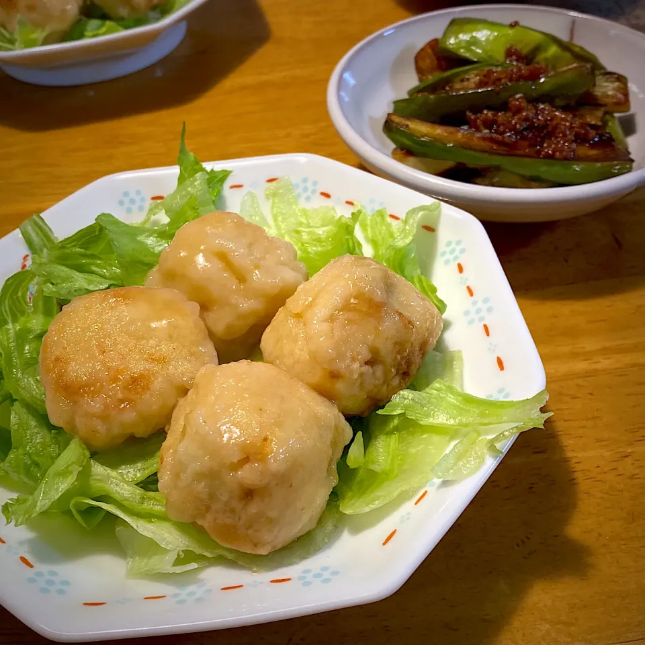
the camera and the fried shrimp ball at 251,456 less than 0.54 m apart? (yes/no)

Yes.

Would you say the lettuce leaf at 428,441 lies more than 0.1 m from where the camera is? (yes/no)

Yes.

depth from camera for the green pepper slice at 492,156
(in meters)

0.328

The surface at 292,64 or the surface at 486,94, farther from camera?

surface at 292,64

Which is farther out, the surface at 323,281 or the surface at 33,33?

surface at 33,33

